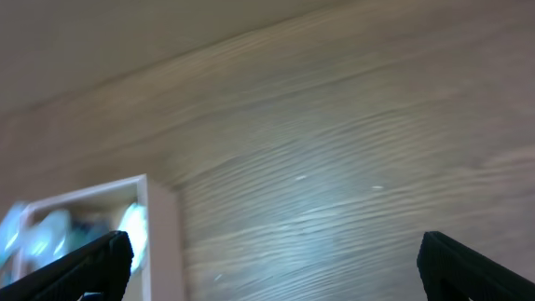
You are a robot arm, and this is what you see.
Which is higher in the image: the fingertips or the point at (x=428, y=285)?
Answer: the fingertips
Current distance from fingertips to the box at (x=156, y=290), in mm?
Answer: 342 millimetres
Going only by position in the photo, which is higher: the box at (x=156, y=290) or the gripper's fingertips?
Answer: the gripper's fingertips
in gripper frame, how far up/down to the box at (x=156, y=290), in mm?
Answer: down 251 millimetres
